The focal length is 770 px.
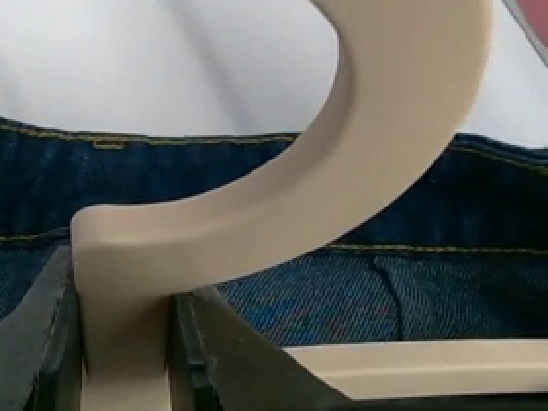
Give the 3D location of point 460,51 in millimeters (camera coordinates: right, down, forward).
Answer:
(20, -17, 86)

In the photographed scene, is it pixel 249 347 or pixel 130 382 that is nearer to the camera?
pixel 249 347

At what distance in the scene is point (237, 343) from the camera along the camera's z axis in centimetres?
9.9

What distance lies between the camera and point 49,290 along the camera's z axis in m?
0.116

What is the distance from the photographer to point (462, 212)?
214 millimetres

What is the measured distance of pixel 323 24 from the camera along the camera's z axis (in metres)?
0.642

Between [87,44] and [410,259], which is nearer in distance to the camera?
[410,259]

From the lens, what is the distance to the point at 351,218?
11.0cm

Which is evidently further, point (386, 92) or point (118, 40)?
point (118, 40)

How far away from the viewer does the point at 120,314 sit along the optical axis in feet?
0.400

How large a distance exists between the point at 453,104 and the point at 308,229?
29 mm

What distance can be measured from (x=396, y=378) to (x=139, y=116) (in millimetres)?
438

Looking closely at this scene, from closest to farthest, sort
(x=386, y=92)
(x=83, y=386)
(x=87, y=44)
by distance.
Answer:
(x=386, y=92) < (x=83, y=386) < (x=87, y=44)

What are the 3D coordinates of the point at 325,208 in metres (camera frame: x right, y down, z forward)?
(0.007, 0.000, 0.108)

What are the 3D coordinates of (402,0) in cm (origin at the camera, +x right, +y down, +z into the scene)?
(1.3, -2.1, 8.0)

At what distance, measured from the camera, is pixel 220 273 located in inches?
4.64

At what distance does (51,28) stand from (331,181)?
1.657 feet

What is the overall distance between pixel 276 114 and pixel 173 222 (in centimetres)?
50.4

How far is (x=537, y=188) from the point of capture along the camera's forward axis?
0.207 metres

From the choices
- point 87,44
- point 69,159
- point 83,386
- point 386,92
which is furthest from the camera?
point 87,44

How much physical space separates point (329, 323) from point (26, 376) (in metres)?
0.120

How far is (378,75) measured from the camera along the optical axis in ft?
0.292

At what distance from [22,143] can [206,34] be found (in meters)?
0.422
